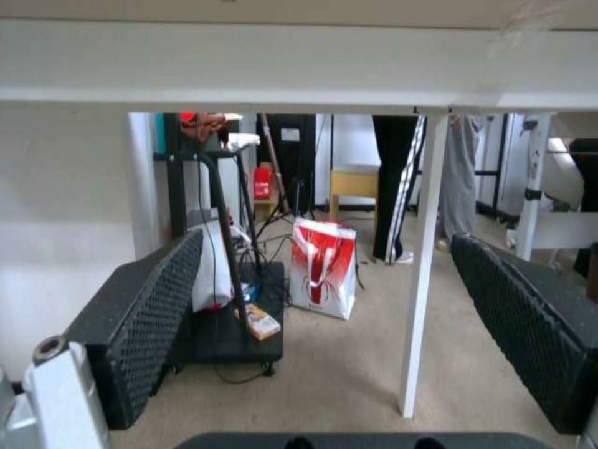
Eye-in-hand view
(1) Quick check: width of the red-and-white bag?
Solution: Best guess: 29 cm.
